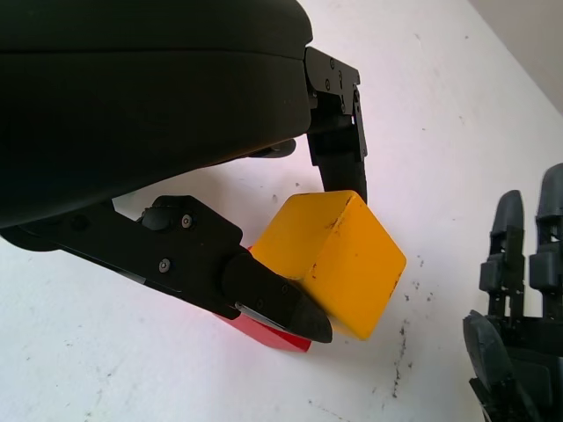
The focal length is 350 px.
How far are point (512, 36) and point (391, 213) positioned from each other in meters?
0.390

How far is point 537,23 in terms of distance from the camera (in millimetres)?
477

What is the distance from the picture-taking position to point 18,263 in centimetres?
18.6

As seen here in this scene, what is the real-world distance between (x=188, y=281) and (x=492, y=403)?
0.170 m

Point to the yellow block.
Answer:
(333, 260)

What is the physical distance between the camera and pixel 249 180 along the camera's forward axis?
0.265 meters

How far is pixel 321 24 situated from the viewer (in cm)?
33.8

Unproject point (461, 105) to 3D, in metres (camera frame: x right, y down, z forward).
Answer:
(0.229, -0.130, 0.436)

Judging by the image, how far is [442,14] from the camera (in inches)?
18.15

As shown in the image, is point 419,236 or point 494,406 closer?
point 494,406

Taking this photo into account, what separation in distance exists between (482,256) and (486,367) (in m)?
0.257

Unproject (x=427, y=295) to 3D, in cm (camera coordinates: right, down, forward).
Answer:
(14.0, 8.4, 32.7)

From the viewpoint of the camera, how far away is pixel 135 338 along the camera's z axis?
203 mm

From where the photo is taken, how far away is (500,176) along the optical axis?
442mm

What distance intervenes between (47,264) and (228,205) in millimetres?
115

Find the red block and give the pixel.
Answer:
(265, 331)

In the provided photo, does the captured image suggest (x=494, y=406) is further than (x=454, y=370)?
No

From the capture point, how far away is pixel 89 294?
0.197 meters

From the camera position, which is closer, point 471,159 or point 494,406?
point 494,406
